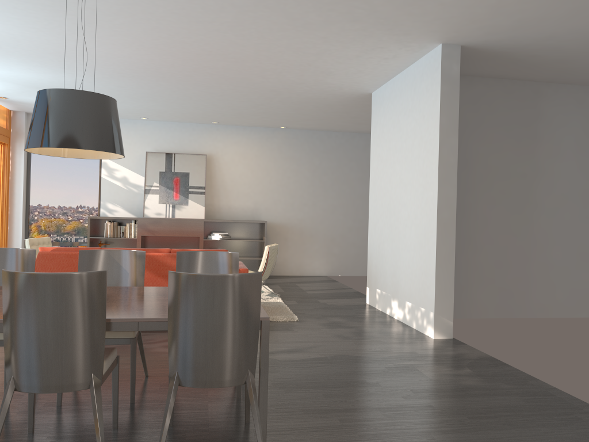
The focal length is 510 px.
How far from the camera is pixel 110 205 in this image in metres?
10.3

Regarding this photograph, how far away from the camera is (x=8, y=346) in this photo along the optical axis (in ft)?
7.94

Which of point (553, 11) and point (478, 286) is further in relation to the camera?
point (478, 286)

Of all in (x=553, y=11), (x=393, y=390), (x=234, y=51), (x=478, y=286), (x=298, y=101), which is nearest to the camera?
(x=393, y=390)

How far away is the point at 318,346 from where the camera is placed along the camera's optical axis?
496 centimetres

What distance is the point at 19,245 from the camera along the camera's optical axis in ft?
32.4

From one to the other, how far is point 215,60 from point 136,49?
0.94 metres

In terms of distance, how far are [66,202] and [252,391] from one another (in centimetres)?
884

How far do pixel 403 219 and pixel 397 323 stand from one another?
4.17ft

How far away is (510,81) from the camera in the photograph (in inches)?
265

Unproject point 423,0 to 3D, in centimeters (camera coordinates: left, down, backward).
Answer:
(-111, -186, -439)

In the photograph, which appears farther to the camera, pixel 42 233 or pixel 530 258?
pixel 42 233

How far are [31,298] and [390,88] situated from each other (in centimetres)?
562

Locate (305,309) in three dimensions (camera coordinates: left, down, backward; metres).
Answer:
(-0.15, 1.27, -6.97)

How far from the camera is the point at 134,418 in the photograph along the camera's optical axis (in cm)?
310

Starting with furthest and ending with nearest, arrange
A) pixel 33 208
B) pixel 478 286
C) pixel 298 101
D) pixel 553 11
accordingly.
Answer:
pixel 33 208 → pixel 298 101 → pixel 478 286 → pixel 553 11

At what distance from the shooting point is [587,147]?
6.94 metres

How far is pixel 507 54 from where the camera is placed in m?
5.73

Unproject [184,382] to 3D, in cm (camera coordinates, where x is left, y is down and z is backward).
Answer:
(55, 83, -256)

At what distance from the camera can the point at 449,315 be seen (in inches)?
215

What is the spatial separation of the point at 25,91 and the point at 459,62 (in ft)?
21.8

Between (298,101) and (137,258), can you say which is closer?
(137,258)

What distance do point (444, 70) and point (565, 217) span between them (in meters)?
2.96
